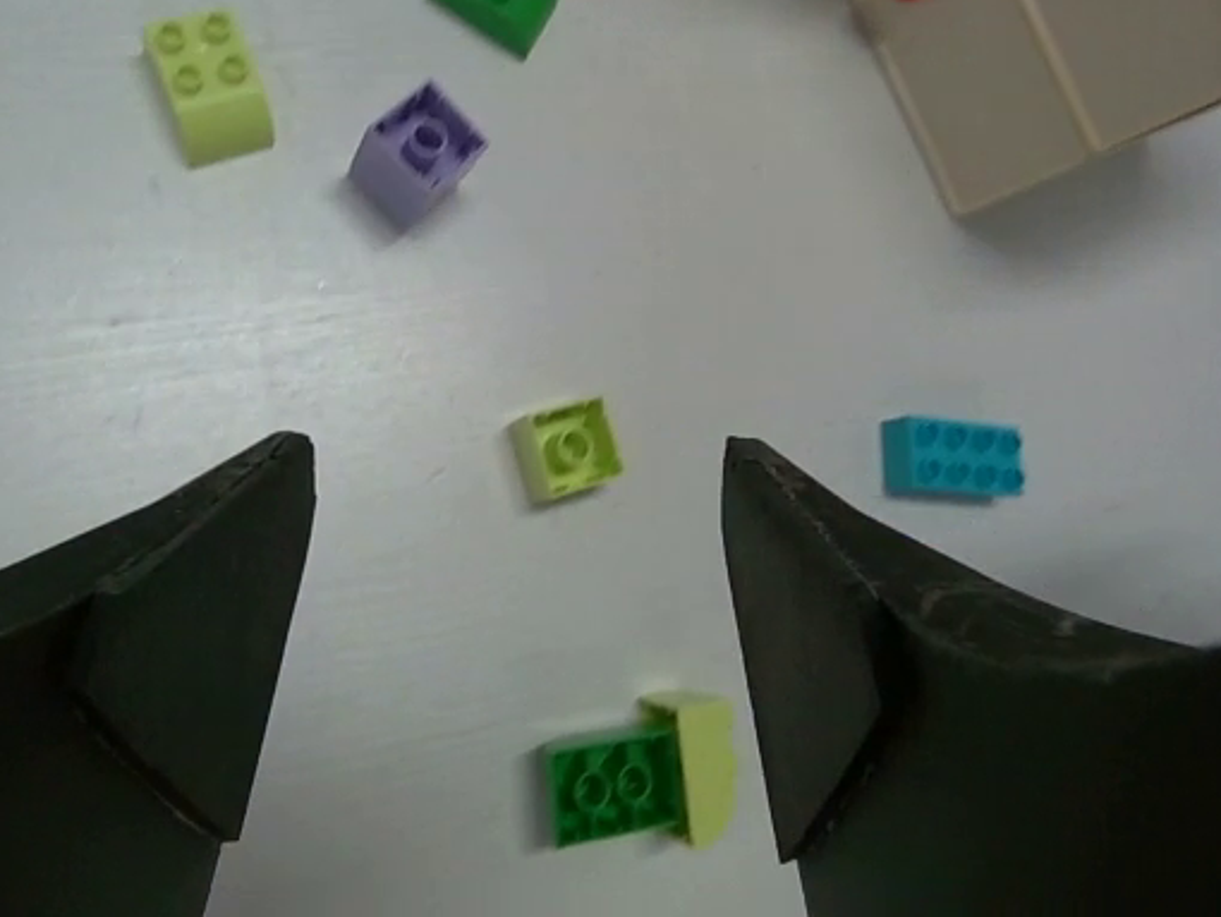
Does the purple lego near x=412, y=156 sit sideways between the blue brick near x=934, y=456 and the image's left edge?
Yes
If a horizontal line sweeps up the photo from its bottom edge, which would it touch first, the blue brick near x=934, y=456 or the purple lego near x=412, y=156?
The blue brick
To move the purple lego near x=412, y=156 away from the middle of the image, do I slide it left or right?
Left
